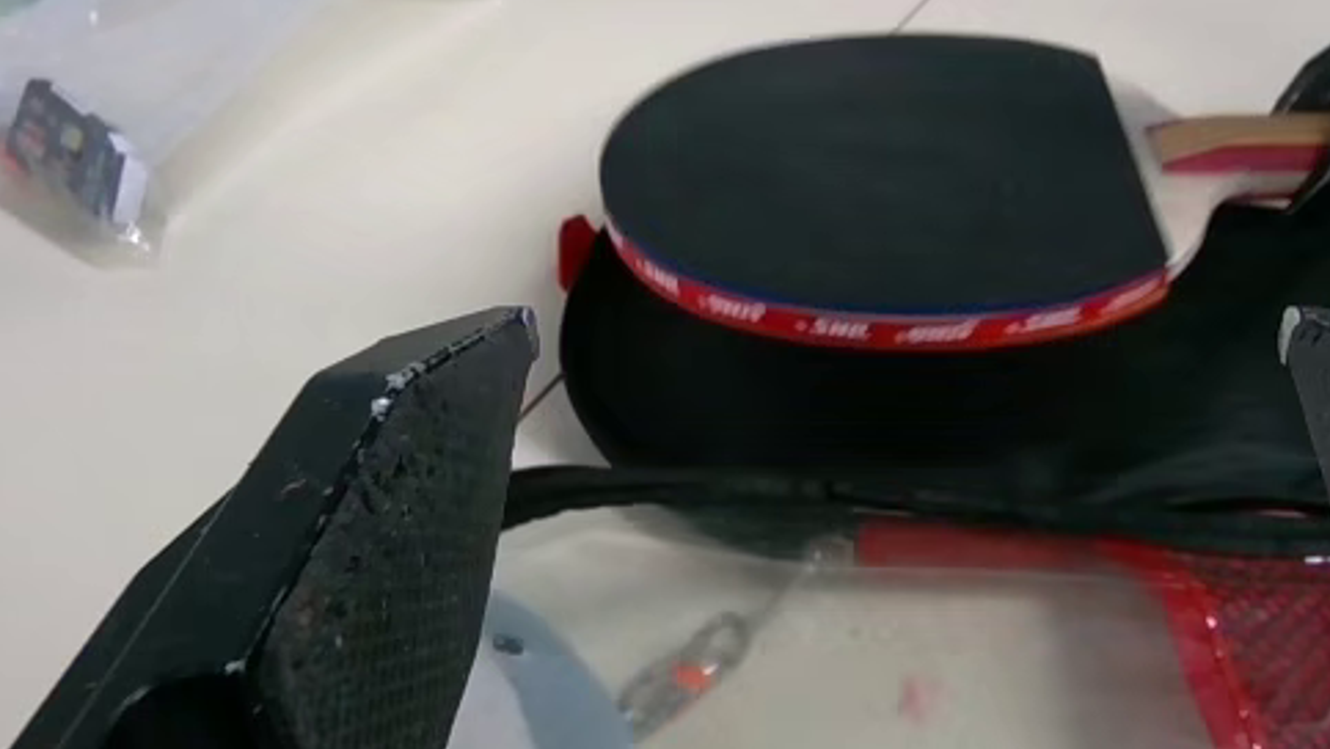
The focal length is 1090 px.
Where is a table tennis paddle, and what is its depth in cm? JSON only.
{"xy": [899, 191], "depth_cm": 27.8}
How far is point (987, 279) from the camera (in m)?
0.261
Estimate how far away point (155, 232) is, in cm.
36.8
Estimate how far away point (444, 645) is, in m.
0.079
